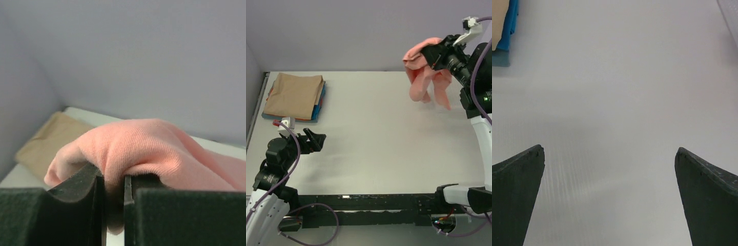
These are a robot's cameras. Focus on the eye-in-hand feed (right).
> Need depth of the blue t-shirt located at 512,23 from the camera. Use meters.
0.275 m
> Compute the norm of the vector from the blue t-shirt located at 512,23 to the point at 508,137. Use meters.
0.142 m
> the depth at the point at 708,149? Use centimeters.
43.4 cm
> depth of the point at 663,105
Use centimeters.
41.4 cm
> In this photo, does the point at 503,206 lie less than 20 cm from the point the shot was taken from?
yes
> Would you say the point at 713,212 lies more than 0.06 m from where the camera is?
yes
